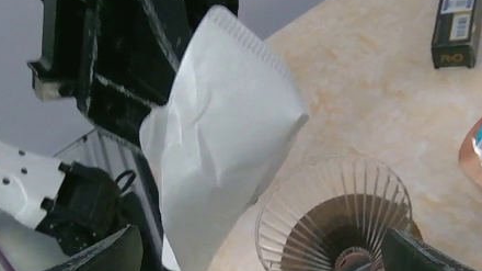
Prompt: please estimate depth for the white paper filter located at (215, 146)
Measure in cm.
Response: about 14.2 cm

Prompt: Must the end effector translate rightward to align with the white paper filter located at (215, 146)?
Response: no

